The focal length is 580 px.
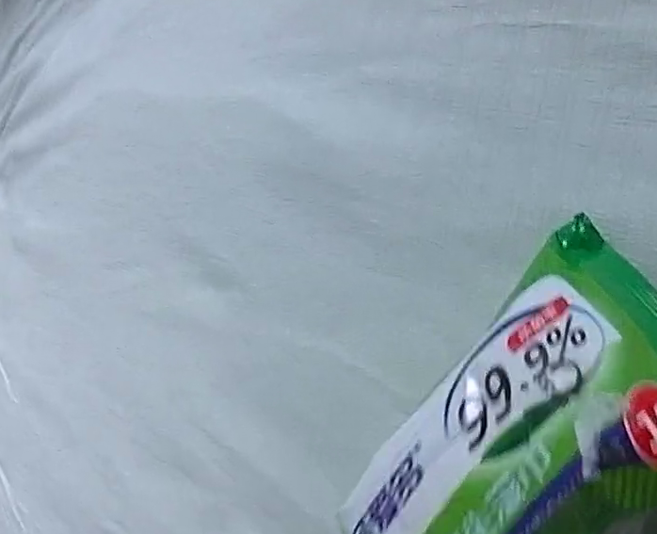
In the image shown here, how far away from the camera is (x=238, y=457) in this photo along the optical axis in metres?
0.19

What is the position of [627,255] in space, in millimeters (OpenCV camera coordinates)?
(65, -4, 116)

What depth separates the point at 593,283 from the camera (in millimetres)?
102

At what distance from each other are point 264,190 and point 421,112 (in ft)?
0.21

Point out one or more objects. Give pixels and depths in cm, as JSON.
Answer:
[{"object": "pale green bedsheet", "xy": [382, 79], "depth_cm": 17.5}]

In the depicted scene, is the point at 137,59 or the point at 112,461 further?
the point at 137,59

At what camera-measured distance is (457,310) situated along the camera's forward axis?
143 millimetres

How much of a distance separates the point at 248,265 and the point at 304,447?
6.5 cm

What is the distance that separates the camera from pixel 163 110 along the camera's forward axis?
0.26 meters

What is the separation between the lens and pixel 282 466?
17.5 cm

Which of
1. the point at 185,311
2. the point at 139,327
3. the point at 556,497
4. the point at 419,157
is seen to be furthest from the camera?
the point at 139,327

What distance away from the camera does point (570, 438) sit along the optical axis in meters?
0.08

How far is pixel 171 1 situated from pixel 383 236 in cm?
21.3

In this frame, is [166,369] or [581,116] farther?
[166,369]

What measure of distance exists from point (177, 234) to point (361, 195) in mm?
95

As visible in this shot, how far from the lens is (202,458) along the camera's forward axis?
0.664ft

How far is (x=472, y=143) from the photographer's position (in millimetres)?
149

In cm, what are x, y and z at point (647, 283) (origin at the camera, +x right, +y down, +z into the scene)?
(6.5, 0.1, 10.7)
